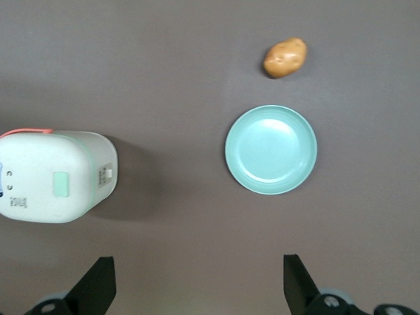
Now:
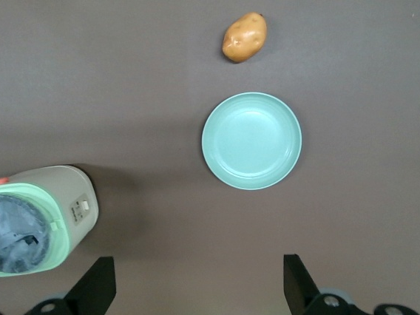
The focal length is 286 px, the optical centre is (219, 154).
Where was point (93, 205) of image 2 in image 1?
[114, 175]
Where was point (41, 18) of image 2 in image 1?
[111, 2]
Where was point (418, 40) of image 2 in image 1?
out of view
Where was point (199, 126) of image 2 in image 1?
[226, 126]
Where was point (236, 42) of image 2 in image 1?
[278, 59]
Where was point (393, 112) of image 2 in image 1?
[401, 151]
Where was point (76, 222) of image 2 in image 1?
[99, 186]
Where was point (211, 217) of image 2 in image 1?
[218, 212]
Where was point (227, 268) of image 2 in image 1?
[220, 264]
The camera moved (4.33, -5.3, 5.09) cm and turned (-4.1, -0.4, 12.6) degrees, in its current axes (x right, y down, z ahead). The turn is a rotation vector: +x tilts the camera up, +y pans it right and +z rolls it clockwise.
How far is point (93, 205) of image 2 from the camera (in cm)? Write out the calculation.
Match in image 1: (114, 175)
Lens distortion: small
Without the rotation = (114, 175) rotated by (4.1, 0.4, -12.6) degrees = (122, 177)
Disparity in x = 122 - 93 = 29 px
Pixels from centre = 122 - 219 = -97 px
Depth = (focal length × move right - pixels from centre × move ahead) / disparity = (286 × 4.33 - (-97) × 5.09) / 29 = (1238.38 - (-493.73)) / 29 = 1732.11 / 29 = 59.7 cm
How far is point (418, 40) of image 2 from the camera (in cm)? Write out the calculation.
Match in image 1: out of view, so can't triangulate
Estimated depth ≈ 54.4 cm
